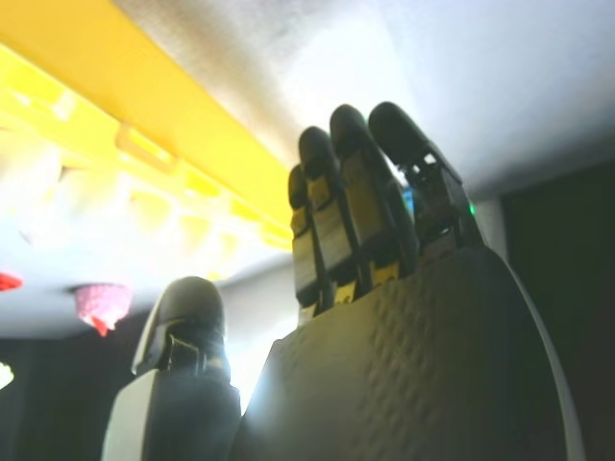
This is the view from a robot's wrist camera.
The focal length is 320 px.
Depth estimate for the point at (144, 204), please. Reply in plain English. Depth: 22.9 cm.
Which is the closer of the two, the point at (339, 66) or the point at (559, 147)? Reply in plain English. the point at (339, 66)
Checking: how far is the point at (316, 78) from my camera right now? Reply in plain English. Roughly 19.3 cm.
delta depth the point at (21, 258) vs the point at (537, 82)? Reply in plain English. Close to 11.1 cm.
